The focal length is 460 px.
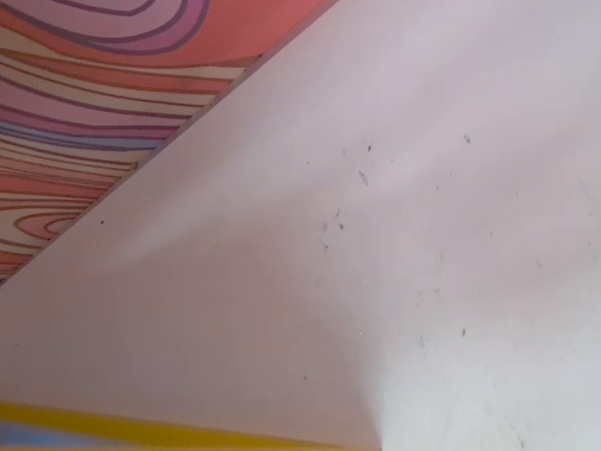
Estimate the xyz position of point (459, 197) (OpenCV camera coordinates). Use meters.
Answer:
(0.095, -0.016, 0.265)

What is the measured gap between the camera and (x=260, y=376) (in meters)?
0.313

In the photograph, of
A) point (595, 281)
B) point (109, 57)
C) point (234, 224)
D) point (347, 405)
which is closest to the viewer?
point (595, 281)

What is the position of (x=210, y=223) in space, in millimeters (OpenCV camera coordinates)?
(-70, 1, 410)

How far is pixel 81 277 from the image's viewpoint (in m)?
0.502

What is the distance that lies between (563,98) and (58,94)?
430 millimetres

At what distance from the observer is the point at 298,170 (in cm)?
36.6

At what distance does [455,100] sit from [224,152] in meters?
0.212

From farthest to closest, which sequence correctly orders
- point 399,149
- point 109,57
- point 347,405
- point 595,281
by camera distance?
point 109,57
point 399,149
point 347,405
point 595,281

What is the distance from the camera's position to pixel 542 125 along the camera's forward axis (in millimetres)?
250

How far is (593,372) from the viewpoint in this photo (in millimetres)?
186

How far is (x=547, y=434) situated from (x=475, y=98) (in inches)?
7.61

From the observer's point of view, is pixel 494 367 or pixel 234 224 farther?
pixel 234 224

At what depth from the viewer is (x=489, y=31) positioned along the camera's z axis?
0.300m

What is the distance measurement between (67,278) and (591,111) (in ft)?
1.615

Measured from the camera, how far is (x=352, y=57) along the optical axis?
375 mm

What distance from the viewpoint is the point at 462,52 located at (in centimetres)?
30.7

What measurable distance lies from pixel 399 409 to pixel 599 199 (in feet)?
0.492

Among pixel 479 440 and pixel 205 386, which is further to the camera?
pixel 205 386

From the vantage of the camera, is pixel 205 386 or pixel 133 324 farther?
pixel 133 324

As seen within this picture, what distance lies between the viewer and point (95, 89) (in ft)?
1.598

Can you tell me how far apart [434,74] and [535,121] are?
0.277 ft

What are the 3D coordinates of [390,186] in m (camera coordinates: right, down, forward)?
(0.060, -0.023, 0.303)
